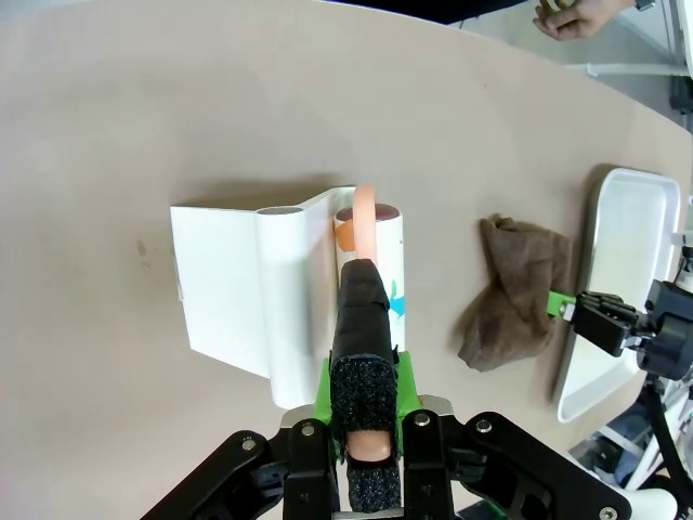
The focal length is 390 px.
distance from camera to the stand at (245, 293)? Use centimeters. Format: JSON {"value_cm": 21.6}
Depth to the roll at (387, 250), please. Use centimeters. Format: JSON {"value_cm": 20.7}
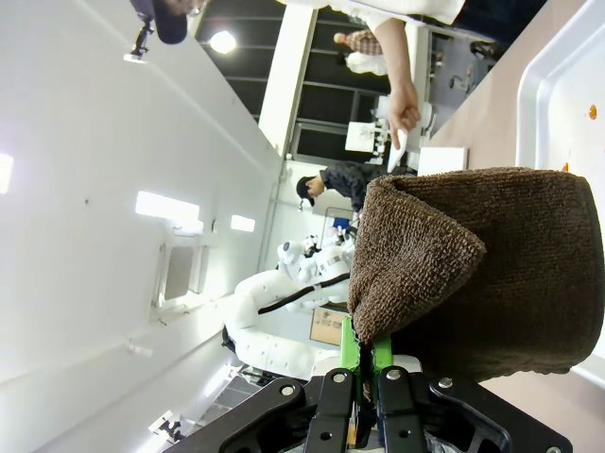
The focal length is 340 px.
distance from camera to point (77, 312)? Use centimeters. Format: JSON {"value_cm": 185.3}
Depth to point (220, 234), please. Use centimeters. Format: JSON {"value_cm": 413.1}
